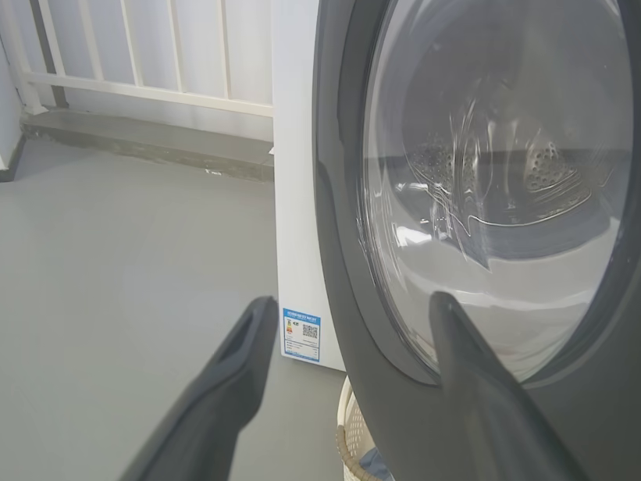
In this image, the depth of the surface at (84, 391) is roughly 62.6 cm.
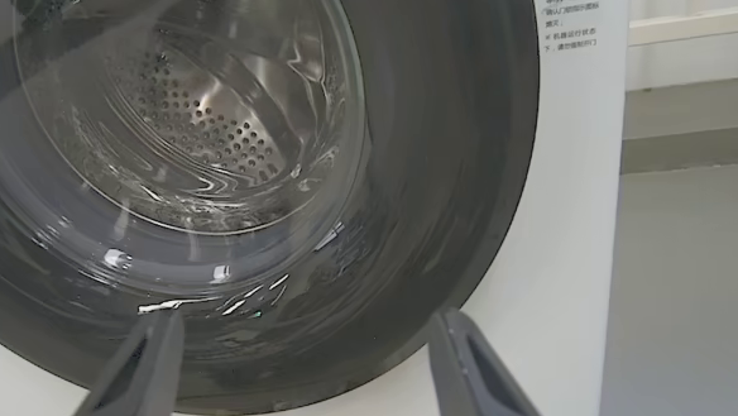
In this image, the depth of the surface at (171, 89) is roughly 43.4 cm.
